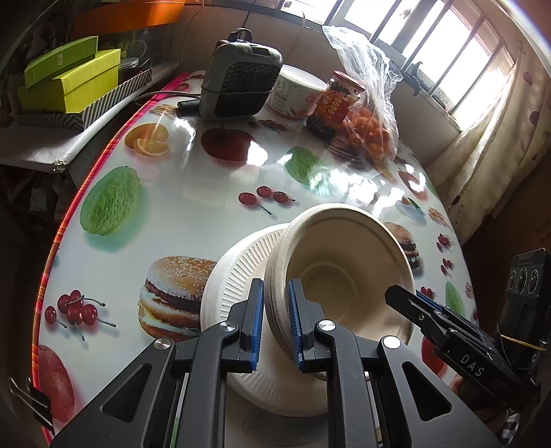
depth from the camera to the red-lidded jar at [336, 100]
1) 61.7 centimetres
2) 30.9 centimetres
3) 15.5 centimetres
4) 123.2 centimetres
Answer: 2)
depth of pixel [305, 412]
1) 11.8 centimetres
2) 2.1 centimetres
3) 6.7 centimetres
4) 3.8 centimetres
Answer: 1)
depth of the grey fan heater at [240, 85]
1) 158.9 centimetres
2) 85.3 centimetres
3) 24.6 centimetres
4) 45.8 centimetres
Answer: 3)
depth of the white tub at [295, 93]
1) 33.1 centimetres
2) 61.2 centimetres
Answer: 1)
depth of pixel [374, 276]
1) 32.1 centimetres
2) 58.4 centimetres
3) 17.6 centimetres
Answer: 3)
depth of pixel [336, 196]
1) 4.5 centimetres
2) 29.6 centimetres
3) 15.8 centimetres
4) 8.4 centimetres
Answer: 2)
